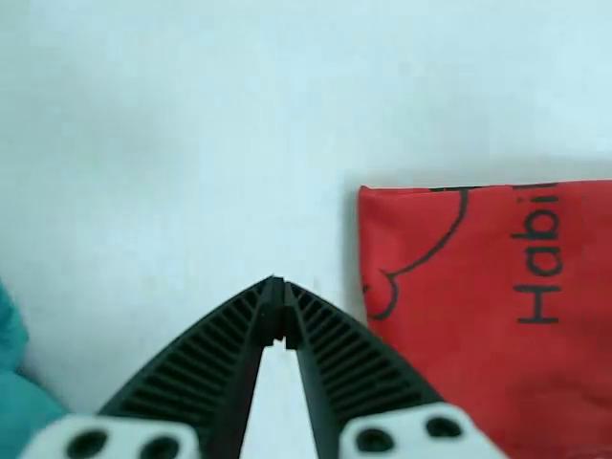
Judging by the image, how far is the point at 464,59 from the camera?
0.621ft

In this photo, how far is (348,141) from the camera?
197mm

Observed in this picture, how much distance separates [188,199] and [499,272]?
0.469ft

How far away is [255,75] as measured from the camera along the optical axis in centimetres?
19.1

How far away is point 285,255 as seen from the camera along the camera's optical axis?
0.682 ft

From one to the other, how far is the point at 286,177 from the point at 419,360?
0.102m

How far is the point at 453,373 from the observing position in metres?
0.193

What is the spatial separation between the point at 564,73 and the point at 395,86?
0.243ft

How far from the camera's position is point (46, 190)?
20.3cm

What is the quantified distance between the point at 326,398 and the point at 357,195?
12.7 centimetres

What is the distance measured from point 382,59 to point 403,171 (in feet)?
0.163

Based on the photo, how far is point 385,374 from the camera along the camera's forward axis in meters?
0.090

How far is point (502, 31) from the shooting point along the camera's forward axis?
0.613ft

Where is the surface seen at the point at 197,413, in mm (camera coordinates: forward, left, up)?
(82, 20, -35)

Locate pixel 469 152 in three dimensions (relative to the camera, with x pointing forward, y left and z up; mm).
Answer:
(197, -75, 35)

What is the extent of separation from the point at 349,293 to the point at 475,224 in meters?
0.067

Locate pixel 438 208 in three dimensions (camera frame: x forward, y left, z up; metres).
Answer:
(0.185, -0.057, 0.009)

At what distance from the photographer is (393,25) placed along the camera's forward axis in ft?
0.613
